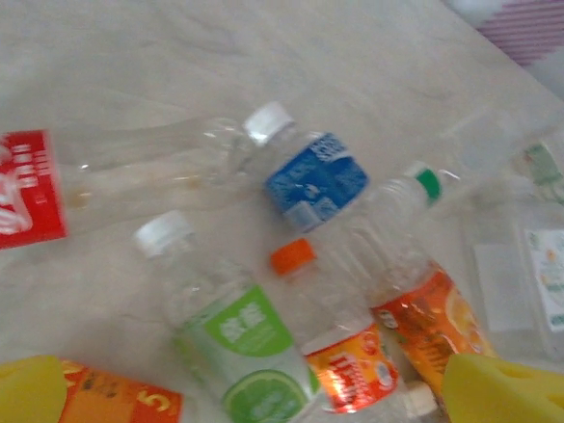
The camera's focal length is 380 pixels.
1. After mirroring the image left-to-right, would the bottle near (20, 185) sit to the left or right of the white label near (546, 243)?
right
2. Where should a robot be, right or left of the white label near (546, 243), to pull it away from the side edge of the picture it's nearest?
left
3. Assuming they are the same real size, which would fill less of this camera's frame, the white label near (546, 243) or the bottle near (20, 185)?
the white label
